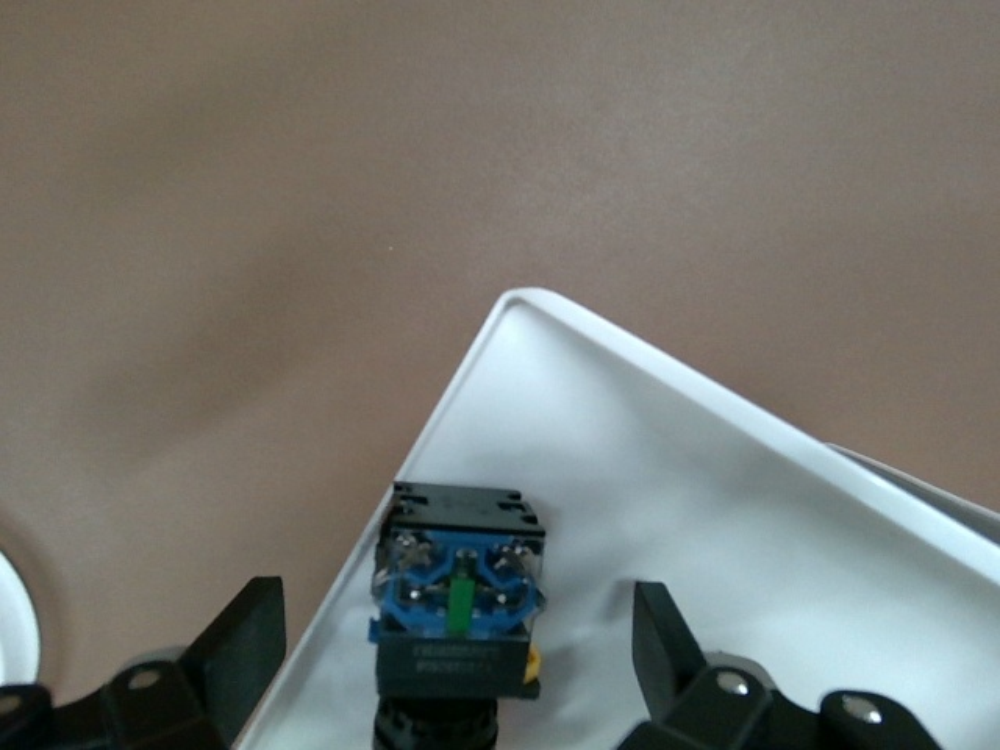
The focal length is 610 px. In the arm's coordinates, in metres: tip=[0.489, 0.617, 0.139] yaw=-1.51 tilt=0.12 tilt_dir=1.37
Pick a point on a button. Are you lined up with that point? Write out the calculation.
Button: pixel (460, 602)
Spot straight below the gripper: (467, 588)
Gap right in the picture ≈ -0.002 m
Gap up in the picture ≈ -0.004 m
Picture right, in the arm's axes = (cos(yaw), sin(yaw)) = (cos(-1.51), sin(-1.51)) = (0.061, -0.998)
Picture up, in the arm's axes = (-sin(yaw), cos(yaw)) = (0.998, 0.061)
Move = gap right · picture right + gap up · picture up = -0.002 · (0.061, -0.998) + (-0.004) · (0.998, 0.061) = (-0.004, 0.002) m
Goal = tip + move = (0.489, 0.617) + (-0.004, 0.002) = (0.485, 0.619) m
Distance to move = √((-0.004)² + 0.002²) = 0.004 m
Lined up (within 0.02 m)? 0.004 < 0.02, so yes
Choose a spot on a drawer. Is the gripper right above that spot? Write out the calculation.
Drawer: pixel (702, 517)
Spot straight below the gripper: (467, 588)
Gap right in the picture ≈ 0.072 m
Gap up in the picture ≈ 0.010 m
Picture right, in the arm's axes = (cos(yaw), sin(yaw)) = (cos(-1.51), sin(-1.51)) = (0.061, -0.998)
Picture up, in the arm's axes = (-sin(yaw), cos(yaw)) = (0.998, 0.061)
Move = gap right · picture right + gap up · picture up = 0.072 · (0.061, -0.998) + 0.010 · (0.998, 0.061) = (0.014, -0.071) m
Goal = tip + move = (0.489, 0.617) + (0.014, -0.071) = (0.503, 0.546) m
Distance to move = √(0.014² + (-0.071)²) = 0.072 m
Lined up (within 0.02 m)? 0.072 ≥ 0.02, so no
